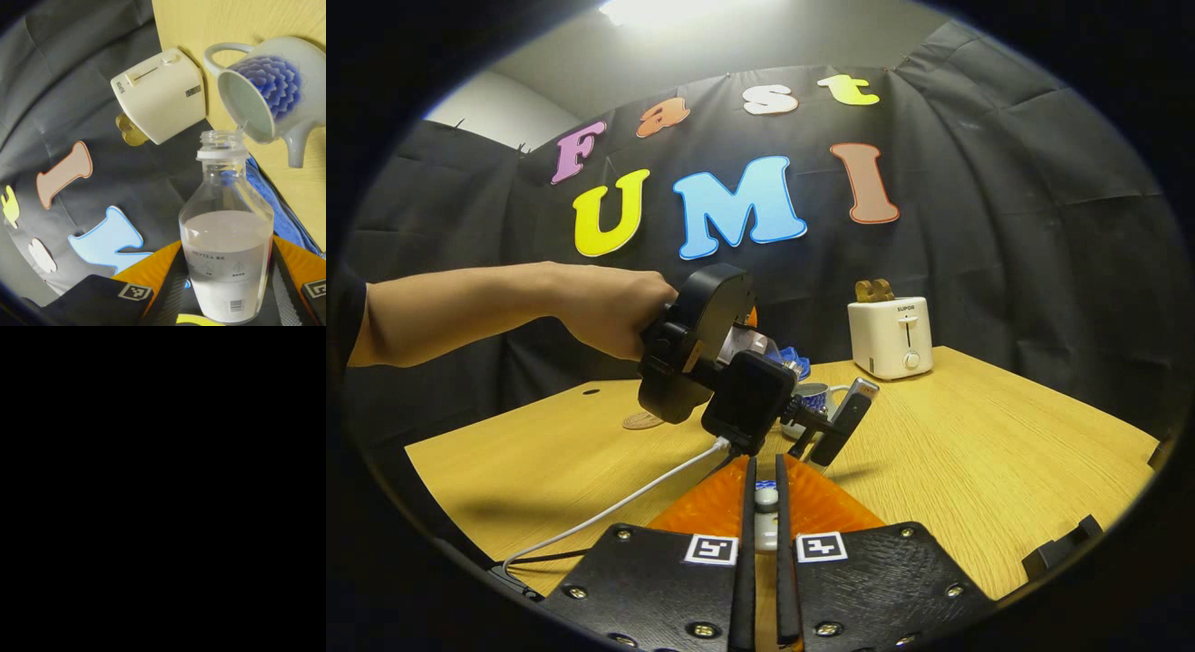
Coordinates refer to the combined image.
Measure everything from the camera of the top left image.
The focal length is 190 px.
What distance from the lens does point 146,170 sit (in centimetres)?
54.5

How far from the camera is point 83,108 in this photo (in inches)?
17.75

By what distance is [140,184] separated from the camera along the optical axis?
0.54 meters

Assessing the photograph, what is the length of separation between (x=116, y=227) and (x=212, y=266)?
20.32 inches

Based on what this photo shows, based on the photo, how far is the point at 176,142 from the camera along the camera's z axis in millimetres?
543

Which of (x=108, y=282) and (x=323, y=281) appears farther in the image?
(x=108, y=282)

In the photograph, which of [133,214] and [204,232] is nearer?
[204,232]

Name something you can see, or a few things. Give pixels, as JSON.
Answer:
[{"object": "tilted water bottle", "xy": [226, 238]}, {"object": "teapot", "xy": [279, 97]}]

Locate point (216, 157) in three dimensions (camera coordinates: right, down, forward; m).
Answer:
(0.031, -0.004, 0.105)

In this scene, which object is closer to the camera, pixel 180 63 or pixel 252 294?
pixel 252 294

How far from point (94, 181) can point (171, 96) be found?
16.23 inches

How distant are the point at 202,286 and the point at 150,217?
0.44 meters

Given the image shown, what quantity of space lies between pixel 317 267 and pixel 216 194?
84 mm

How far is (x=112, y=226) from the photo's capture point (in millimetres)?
551

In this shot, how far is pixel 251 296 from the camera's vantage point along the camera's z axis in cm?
8.9

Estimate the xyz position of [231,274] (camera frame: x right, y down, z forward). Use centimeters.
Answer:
(3.5, 7.7, 8.7)

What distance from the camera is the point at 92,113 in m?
0.46

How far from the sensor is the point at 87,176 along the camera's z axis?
58.0cm
